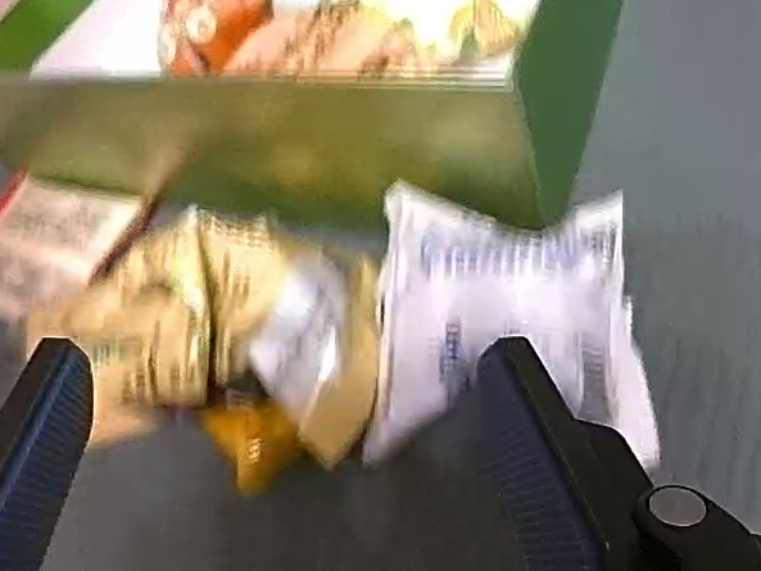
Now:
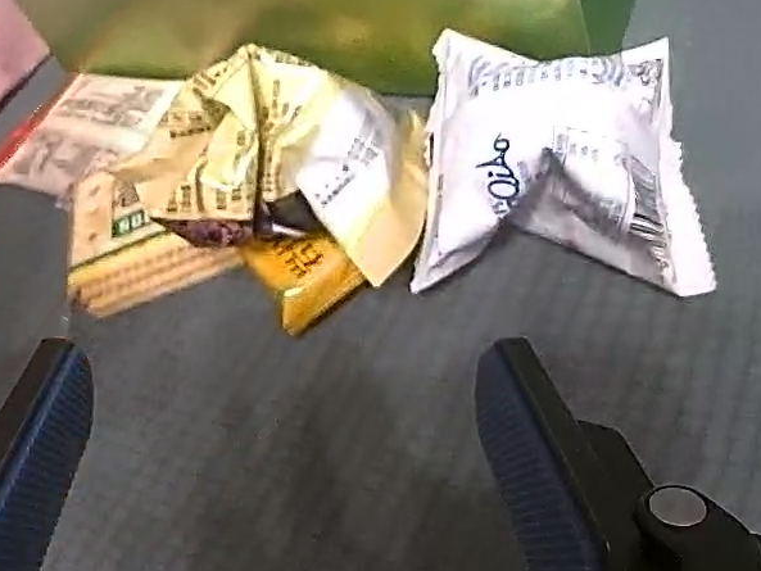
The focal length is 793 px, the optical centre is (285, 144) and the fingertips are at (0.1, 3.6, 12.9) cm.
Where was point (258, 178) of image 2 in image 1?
[210, 355]
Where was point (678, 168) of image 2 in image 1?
[628, 331]
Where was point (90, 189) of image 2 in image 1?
[41, 321]
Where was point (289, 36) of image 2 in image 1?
[234, 170]
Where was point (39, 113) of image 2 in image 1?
out of view
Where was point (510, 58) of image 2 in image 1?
[461, 226]
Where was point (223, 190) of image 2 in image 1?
[177, 369]
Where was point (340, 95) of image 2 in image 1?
[291, 270]
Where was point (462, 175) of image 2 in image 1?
[414, 353]
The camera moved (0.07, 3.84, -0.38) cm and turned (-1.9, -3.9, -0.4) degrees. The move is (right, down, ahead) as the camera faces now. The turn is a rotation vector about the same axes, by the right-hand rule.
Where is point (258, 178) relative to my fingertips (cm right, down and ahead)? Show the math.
Match in image 1: (210, 355)
Lens distortion: small
Corrected for the turn = (210, 355) rotated by (1.9, 3.9, 0.4) degrees = (263, 326)
Shift in y = 326 − 178 = 148 px
Pixels from centre = 326 − 144 = 182 px
Depth = (focal length × move down − pixels from centre × move ahead) / shift = (793 × 3.84 − 182 × (-0.38)) / 148 = (3045.12 − (-69.16)) / 148 = 3114.28 / 148 = 21.0 cm
Right of the camera = (x − centre x) × depth / focal length = (258 − 285) × 21.0 / 793 = -0.7 cm
Down from the camera = (y − centre y) × depth / focal length = (178 − 144) × 21.0 / 793 = 0.9 cm
From the fingertips = (right, down, depth) − fingertips = (-0.7, 0.9, 21.0) − (0.1, 3.6, 12.9) = (-0.8, -2.7, 8.1) cm
Is that point where the fingertips would close? no
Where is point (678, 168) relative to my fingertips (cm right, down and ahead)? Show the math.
Match in image 1: (628, 331)
Lens distortion: too large to triangulate
Estimated depth ≈ 19.2 cm
Right of the camera ≈ 10.4 cm
Down from the camera ≈ 0.6 cm
From the fingertips = (right, down, depth) − fingertips = (10.4, 0.6, 19.2) − (0.1, 3.6, 12.9) = (10.3, -3.0, 6.3) cm
Is that point where the fingertips would close? no
